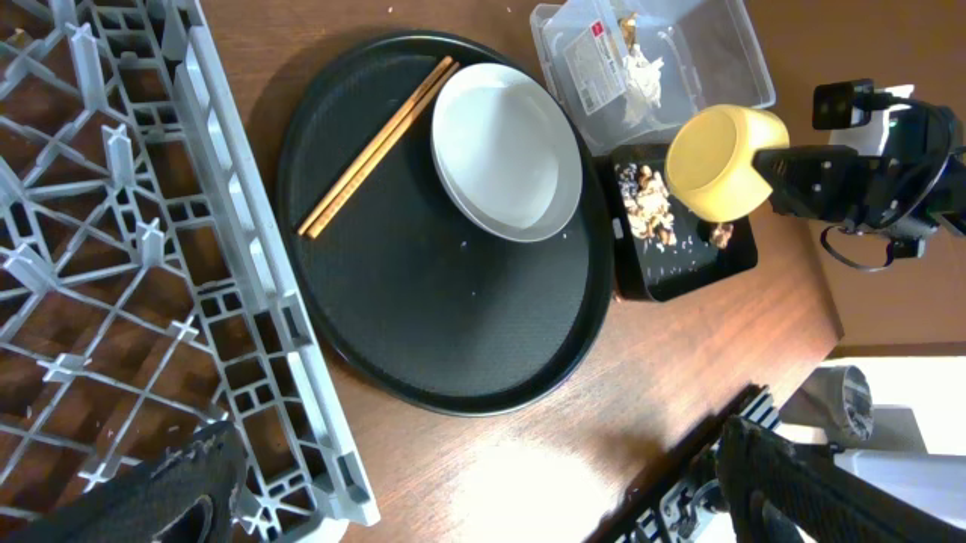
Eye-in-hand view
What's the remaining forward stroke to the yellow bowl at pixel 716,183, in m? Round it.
0.37 meters.
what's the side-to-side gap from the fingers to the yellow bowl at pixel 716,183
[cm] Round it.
21 centimeters right.
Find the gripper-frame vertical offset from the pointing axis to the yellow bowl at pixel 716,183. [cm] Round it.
5 centimeters down.
